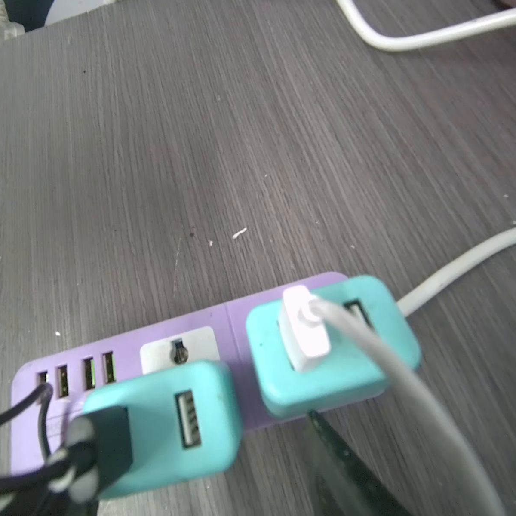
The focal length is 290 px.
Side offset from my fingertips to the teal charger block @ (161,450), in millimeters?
14 mm left.

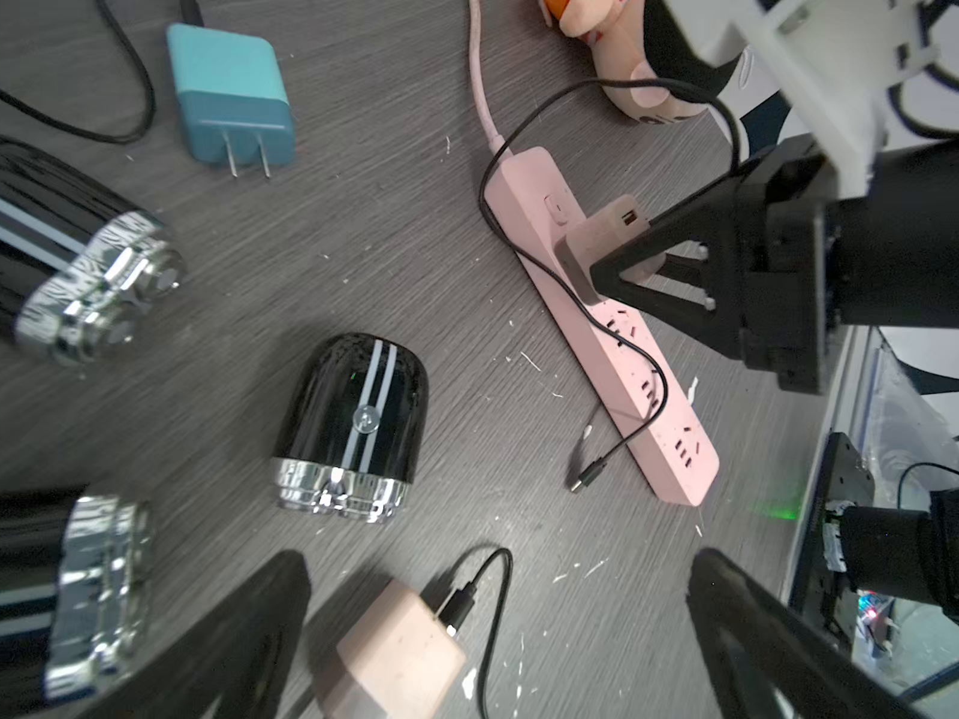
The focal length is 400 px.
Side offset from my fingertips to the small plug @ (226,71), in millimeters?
111 mm left.

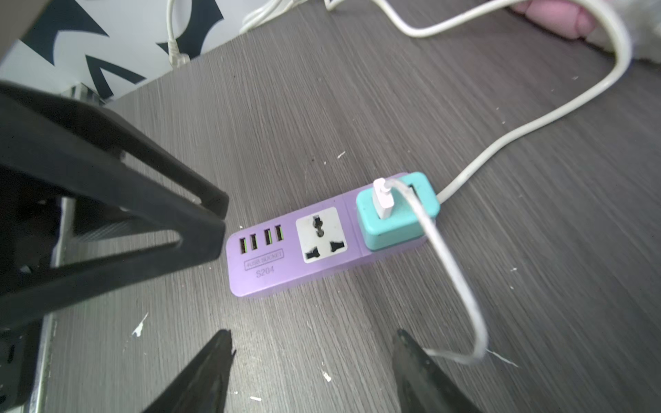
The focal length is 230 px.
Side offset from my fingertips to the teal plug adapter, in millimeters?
36 mm right.

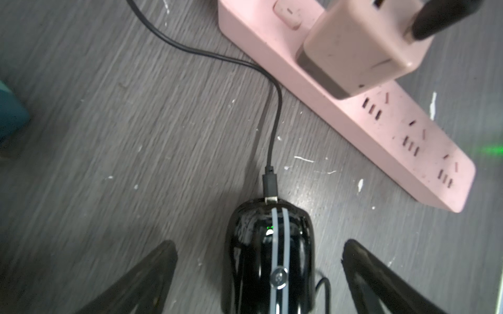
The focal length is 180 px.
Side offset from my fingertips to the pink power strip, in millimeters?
86 mm right.

